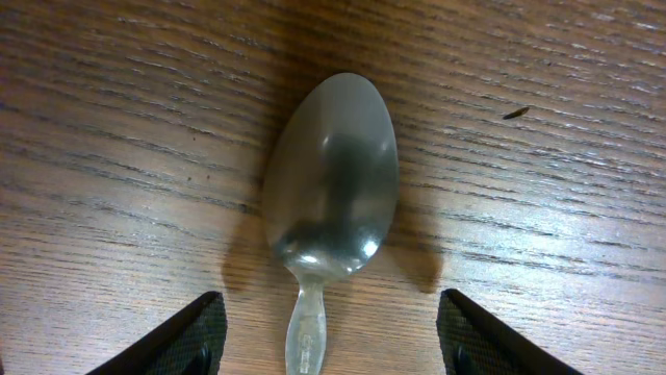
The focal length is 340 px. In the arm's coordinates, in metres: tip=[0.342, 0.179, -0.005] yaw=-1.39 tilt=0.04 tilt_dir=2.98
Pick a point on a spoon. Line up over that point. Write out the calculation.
Spoon: pixel (331, 173)
Where the gripper would land: (330, 308)
Gap right in the image ≈ 0.000 m
Gap up in the image ≈ 0.045 m
Image right, in the arm's axes = (cos(yaw), sin(yaw)) = (cos(-1.39), sin(-1.39)) = (0.180, -0.984)
Image up, in the arm's axes = (-sin(yaw), cos(yaw)) = (0.984, 0.180)
Move = gap right * image right + gap up * image up = 0.000 * (0.180, -0.984) + 0.045 * (0.984, 0.180) = (0.044, 0.008) m
Goal = tip + move = (0.342, 0.179) + (0.044, 0.008) = (0.386, 0.187) m
Distance to move = sqrt(0.044^2 + 0.008^2) = 0.045 m
Lined up before moving (within 0.02 m)? 0.045 >= 0.02, so no
